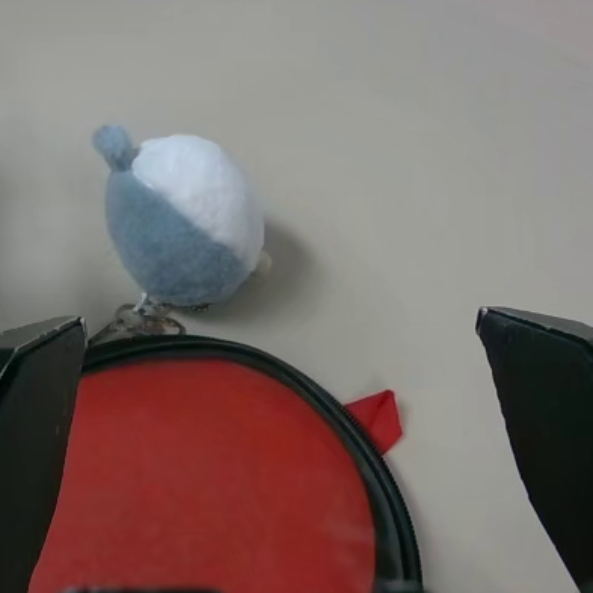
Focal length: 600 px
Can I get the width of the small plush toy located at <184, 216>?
Roughly 6.7 cm
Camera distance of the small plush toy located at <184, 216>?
Roughly 25.0 cm
